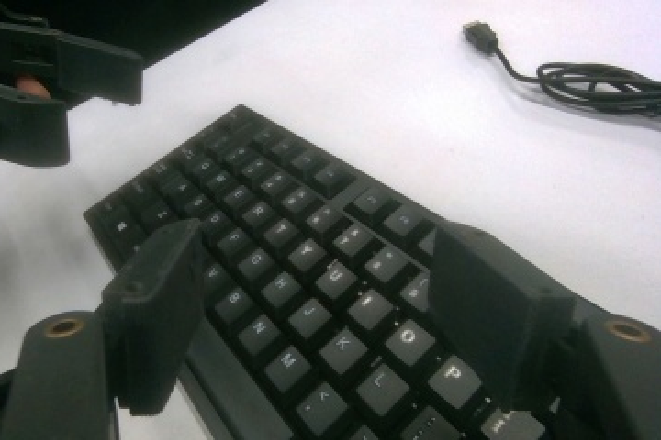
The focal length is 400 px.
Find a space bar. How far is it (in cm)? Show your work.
Location: (252, 418)
Endpoints: (213, 405), (250, 377)
Apparent span = √((250 − 213)² + (405 − 377)²) = 46 px
Actual span ≈ 1.7 cm
Depth = focal length × actual span / apparent span = 400 × 1.7 / 46 = 14.8 cm
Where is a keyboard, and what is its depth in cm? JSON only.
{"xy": [322, 360], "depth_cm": 14.5}
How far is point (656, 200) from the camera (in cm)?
17.7
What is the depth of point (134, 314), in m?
0.065
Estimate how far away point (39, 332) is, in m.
0.062
